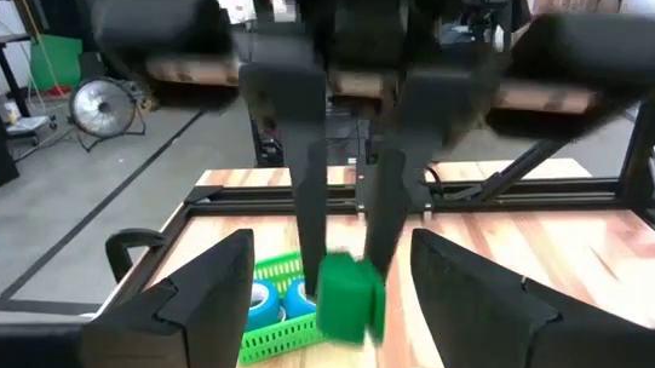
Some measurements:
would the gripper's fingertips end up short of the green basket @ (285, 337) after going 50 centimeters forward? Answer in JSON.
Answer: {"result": false}
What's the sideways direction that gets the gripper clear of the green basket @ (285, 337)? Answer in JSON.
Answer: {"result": "right"}
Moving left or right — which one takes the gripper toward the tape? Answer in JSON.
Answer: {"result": "left"}
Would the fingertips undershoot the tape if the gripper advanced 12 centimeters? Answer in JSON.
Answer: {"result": true}
